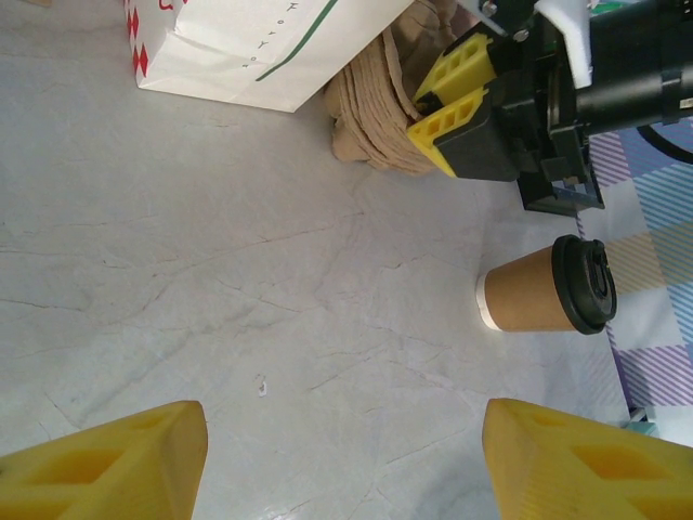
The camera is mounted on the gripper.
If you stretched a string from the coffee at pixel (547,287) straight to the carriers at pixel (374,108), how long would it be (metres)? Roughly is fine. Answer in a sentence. The coffee at pixel (547,287) and the carriers at pixel (374,108) sit about 0.21m from each other.
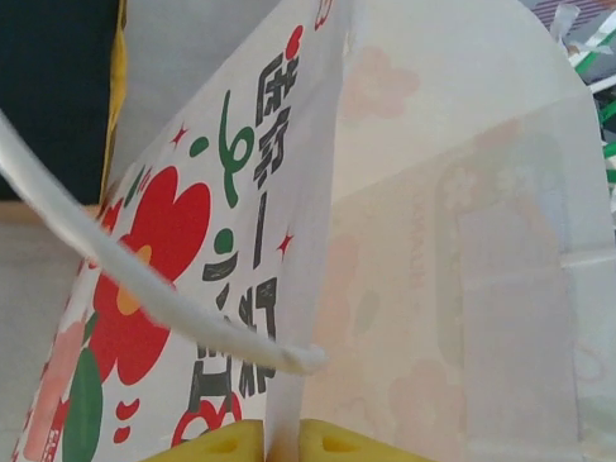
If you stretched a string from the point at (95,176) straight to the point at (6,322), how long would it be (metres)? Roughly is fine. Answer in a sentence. The point at (95,176) and the point at (6,322) sit about 0.11m from each other.
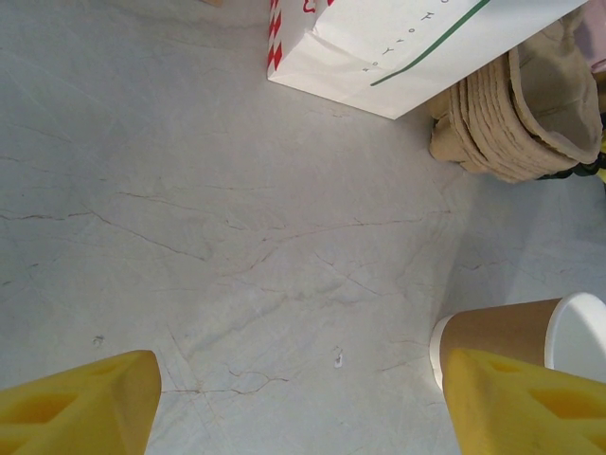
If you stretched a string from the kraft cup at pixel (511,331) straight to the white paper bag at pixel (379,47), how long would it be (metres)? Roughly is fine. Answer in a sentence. The kraft cup at pixel (511,331) and the white paper bag at pixel (379,47) sit about 0.18m from each other.
